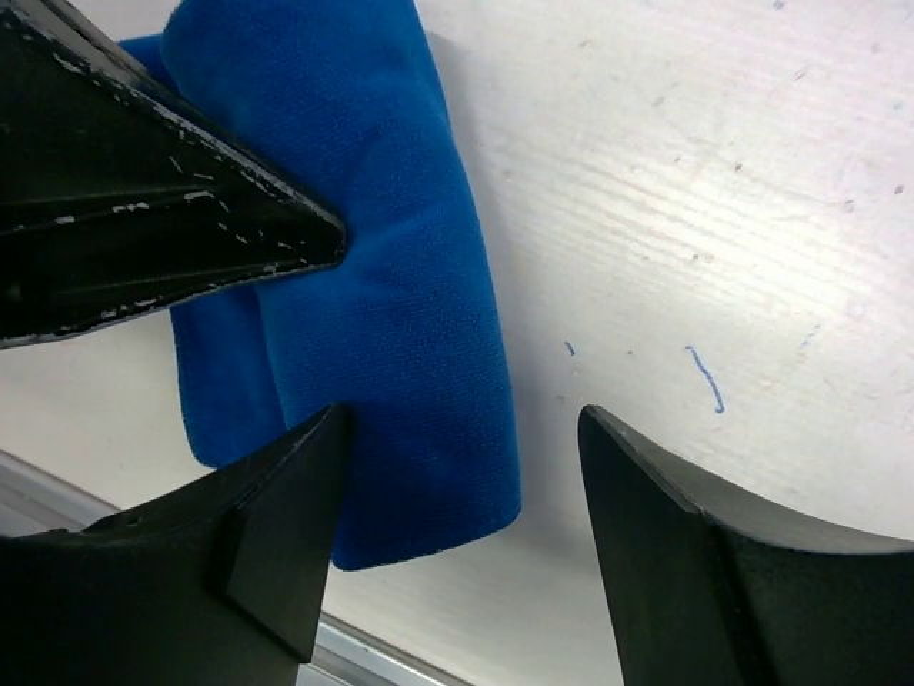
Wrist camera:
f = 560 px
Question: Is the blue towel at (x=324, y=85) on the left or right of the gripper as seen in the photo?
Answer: left

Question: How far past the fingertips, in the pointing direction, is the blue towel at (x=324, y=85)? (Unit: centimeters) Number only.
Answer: 6.0

